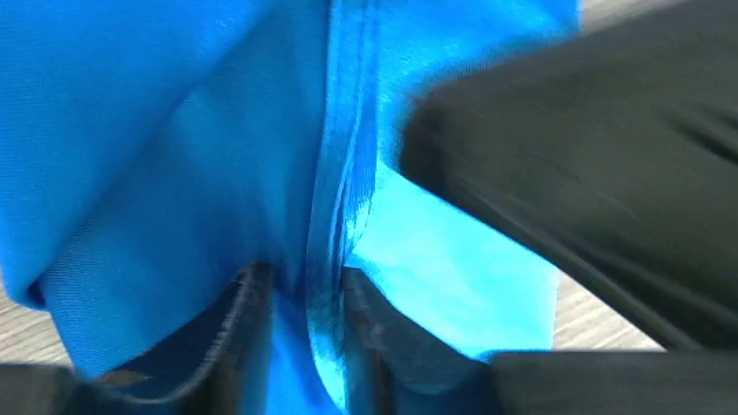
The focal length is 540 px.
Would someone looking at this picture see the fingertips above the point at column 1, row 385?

yes

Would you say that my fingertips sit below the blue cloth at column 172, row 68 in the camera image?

yes

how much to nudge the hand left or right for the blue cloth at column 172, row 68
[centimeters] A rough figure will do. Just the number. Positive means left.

3

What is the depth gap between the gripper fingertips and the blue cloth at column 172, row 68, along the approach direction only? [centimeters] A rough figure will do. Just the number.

2

